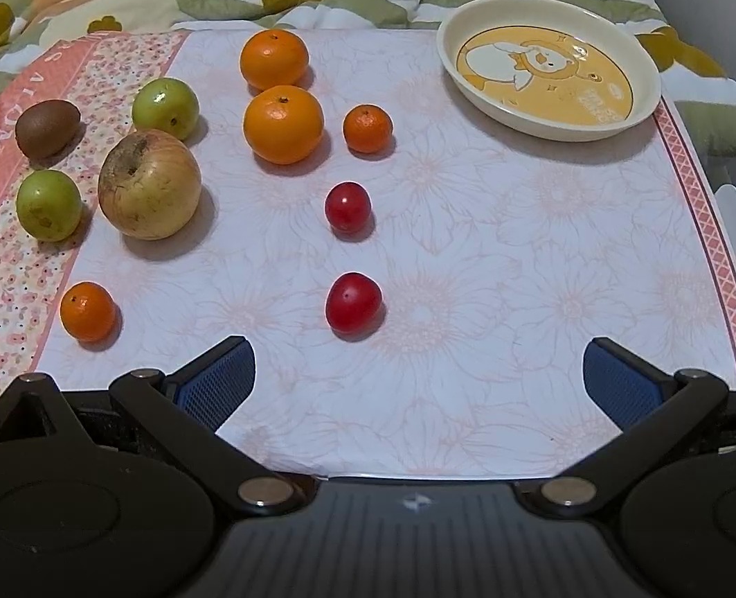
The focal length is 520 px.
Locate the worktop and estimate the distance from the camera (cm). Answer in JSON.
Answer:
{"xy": [545, 237], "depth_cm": 33.1}

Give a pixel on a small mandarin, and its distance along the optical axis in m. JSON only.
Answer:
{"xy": [367, 129], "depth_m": 0.352}

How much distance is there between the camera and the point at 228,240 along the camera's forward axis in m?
0.335

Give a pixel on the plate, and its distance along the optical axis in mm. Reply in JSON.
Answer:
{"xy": [549, 81], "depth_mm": 404}

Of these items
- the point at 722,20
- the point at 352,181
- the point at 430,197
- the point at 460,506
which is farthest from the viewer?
the point at 722,20

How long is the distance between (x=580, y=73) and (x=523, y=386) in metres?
0.303

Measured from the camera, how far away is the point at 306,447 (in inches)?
10.57

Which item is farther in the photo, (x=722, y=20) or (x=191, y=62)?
(x=722, y=20)

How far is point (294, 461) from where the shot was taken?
10.44 inches

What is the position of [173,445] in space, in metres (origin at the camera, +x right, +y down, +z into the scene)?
(-0.029, 0.023, 0.072)

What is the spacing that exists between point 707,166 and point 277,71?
1.908ft

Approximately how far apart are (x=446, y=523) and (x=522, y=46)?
1.551 feet

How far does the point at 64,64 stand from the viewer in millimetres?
438

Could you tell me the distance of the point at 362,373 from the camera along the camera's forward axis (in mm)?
289

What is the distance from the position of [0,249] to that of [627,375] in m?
0.422

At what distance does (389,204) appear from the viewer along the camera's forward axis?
347 mm

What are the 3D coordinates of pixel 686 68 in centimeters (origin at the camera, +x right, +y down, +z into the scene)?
(42.8, -29.9, 54.8)

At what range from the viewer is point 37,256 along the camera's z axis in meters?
0.331

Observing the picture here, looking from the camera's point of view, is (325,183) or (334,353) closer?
(334,353)

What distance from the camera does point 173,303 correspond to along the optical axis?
1.027ft
